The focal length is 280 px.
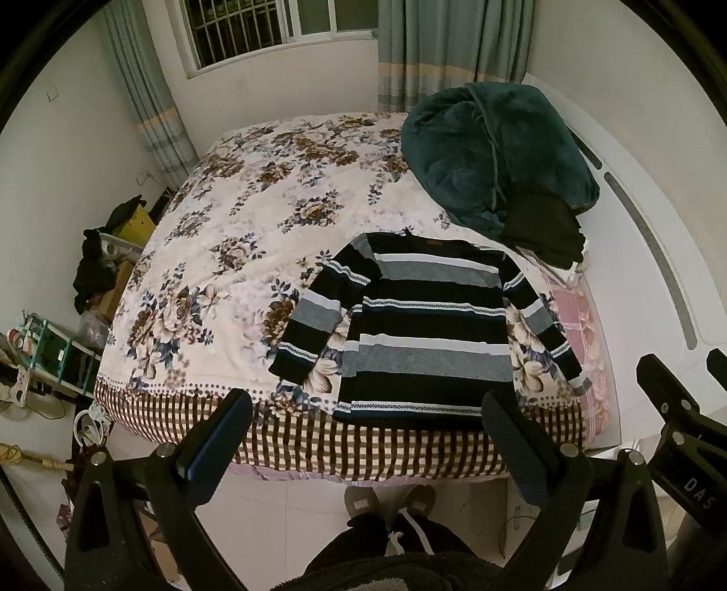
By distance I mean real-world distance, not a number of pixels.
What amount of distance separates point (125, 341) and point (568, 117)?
200.7 cm

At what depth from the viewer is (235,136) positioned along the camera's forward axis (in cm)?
133.6

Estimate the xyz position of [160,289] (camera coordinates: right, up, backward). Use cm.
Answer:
(-74.5, 7.3, -81.8)

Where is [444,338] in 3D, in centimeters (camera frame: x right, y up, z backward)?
(20.5, -7.2, -69.8)

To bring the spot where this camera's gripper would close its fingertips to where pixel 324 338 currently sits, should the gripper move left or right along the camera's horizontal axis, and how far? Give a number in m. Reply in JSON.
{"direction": "left", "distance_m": 0.104}

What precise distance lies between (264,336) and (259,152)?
3.365 feet

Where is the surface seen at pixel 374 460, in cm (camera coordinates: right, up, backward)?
(2.2, -33.8, -56.3)

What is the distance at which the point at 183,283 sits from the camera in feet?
2.69

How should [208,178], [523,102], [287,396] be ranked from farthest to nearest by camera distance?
[208,178] → [523,102] → [287,396]

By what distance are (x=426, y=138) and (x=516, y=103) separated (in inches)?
16.67

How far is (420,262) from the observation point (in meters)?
0.82

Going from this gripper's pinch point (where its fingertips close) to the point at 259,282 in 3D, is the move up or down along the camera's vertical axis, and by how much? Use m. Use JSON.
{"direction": "up", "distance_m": 0.116}

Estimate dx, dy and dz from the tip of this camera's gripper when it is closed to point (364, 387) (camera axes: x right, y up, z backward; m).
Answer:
(0.000, -0.149, -0.514)

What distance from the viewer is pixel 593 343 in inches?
27.09

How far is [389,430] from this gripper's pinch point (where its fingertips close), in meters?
0.52

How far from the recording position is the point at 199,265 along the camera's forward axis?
0.85m

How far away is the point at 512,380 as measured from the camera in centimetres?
63.2

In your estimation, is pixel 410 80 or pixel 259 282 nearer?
pixel 259 282

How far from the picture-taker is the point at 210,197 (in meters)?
1.04

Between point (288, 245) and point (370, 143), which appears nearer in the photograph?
point (288, 245)

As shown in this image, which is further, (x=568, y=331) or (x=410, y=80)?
(x=410, y=80)

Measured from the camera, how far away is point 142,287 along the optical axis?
83.3 cm

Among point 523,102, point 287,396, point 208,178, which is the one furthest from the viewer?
point 208,178

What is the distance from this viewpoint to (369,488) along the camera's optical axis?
904 millimetres

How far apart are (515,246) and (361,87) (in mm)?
1390

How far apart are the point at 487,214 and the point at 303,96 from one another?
144.0 cm

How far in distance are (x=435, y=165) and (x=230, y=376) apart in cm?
95.7
